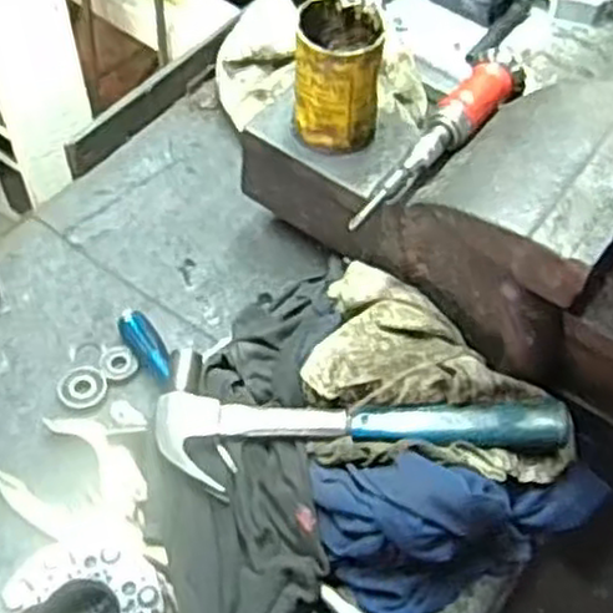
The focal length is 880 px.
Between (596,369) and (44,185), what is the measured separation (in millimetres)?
698

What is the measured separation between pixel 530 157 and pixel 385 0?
19.81 inches

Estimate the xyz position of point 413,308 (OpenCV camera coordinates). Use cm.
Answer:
(8.8, 0.1, 72.5)

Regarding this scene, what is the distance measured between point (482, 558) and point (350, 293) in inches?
9.63

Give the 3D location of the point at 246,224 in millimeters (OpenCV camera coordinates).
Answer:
(-63, -86, 924)

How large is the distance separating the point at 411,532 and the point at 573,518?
183 millimetres

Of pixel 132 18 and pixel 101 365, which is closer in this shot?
pixel 101 365

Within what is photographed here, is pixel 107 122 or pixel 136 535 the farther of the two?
pixel 107 122

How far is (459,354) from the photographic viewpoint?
2.369 feet

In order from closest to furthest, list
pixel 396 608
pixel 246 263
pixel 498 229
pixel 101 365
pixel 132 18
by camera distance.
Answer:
1. pixel 498 229
2. pixel 396 608
3. pixel 101 365
4. pixel 246 263
5. pixel 132 18

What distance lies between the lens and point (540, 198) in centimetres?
60.7

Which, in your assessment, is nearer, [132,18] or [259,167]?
[259,167]

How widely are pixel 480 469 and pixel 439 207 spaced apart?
215 millimetres

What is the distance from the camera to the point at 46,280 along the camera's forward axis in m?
0.872

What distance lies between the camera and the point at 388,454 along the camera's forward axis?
70.4 centimetres

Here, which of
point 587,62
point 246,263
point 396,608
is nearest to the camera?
point 396,608

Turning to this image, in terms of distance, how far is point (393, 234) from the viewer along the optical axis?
0.725m

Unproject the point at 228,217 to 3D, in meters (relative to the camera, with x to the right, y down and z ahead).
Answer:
(-0.082, -0.094, 0.930)

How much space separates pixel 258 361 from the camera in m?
0.758

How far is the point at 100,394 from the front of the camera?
792 millimetres

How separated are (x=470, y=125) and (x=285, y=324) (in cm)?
22.9

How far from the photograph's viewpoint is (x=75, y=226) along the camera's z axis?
2.990 ft

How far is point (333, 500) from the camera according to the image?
688mm
